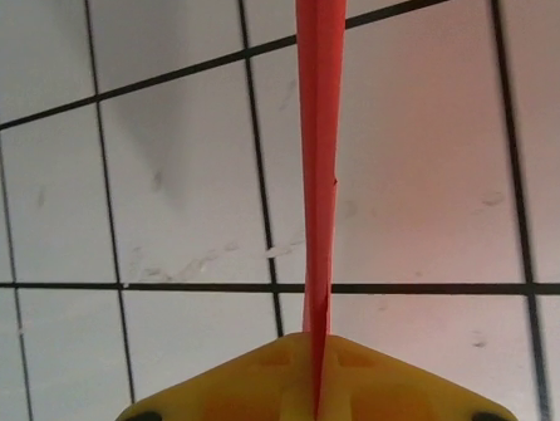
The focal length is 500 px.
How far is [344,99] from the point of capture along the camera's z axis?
0.19 metres

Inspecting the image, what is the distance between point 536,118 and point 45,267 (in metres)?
0.28

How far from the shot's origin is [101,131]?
26.5 cm

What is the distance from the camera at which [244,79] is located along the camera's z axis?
210mm

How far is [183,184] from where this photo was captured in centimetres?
23.5

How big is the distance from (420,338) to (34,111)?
0.25 meters

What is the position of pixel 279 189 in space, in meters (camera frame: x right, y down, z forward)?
(0.000, -0.009, 0.206)

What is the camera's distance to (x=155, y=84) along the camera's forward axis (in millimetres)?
239

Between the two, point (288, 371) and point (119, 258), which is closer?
point (288, 371)

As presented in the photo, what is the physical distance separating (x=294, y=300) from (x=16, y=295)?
209 millimetres

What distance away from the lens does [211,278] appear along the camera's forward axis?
0.23 metres

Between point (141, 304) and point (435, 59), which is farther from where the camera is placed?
point (141, 304)

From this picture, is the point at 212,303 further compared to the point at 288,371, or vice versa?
the point at 212,303

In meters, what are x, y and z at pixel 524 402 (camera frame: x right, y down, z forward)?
(0.080, 0.063, 0.163)

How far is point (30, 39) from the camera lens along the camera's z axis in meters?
0.29

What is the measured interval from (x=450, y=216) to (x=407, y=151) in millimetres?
27

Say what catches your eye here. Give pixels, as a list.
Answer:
- paper (318, 65)

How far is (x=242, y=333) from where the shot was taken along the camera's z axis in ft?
0.74
